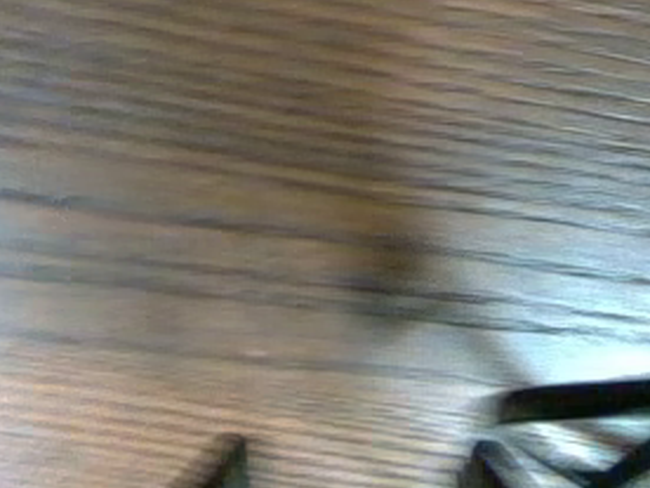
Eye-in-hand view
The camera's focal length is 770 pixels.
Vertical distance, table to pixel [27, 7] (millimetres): 0
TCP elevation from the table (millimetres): 18
